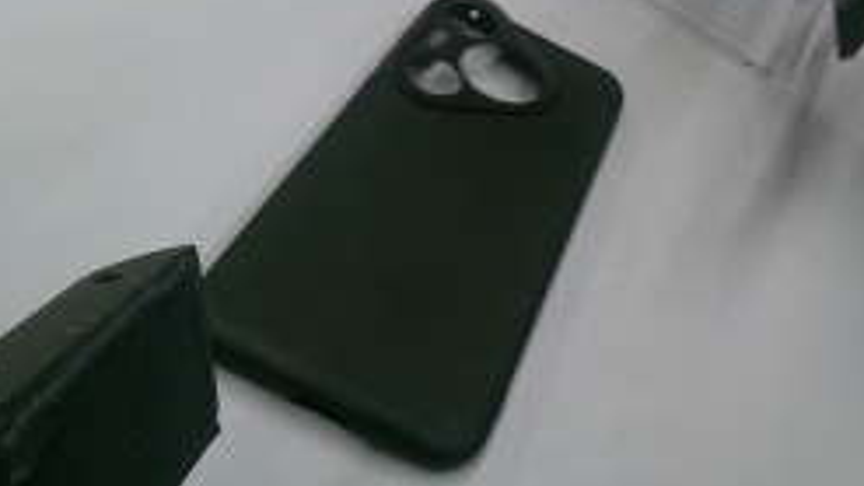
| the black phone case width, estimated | 0.075 metres. |
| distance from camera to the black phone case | 0.194 metres. |
